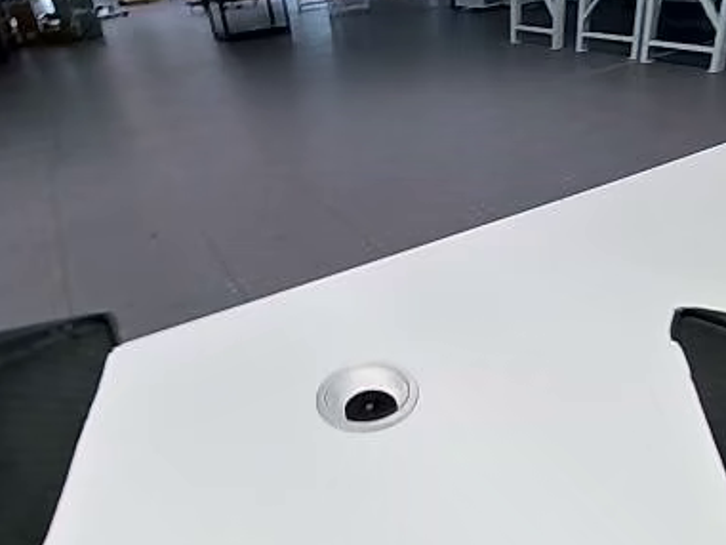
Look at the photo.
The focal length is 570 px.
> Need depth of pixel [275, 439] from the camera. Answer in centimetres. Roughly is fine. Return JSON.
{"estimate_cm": 34}
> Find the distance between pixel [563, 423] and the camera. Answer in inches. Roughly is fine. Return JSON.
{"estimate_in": 12}
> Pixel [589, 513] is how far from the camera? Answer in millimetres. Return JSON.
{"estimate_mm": 259}
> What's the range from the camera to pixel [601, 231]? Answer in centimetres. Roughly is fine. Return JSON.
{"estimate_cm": 53}
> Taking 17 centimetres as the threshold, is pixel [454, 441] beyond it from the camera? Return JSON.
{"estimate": true}
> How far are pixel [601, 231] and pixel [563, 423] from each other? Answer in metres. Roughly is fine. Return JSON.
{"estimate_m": 0.27}
